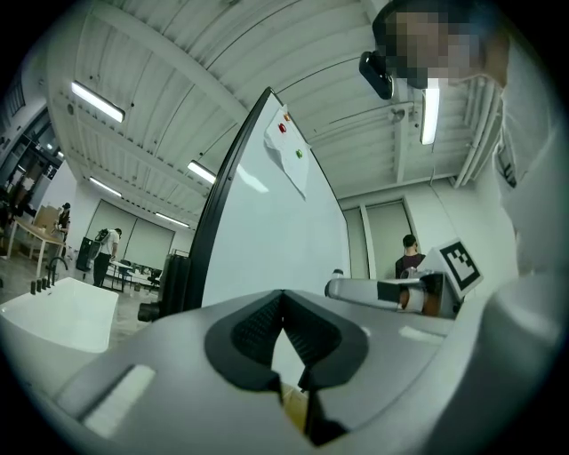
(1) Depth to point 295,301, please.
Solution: I'd estimate 8.6 centimetres.
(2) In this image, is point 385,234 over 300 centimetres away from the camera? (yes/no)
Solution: No.
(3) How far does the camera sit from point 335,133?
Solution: Around 137.1 centimetres.
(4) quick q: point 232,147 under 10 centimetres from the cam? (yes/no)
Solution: No.
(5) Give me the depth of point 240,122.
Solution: Looks like 117.1 centimetres.
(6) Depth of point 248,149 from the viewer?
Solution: Looks like 20.1 centimetres.
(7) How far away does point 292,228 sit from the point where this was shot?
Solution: It's roughly 28.0 centimetres from the lens.
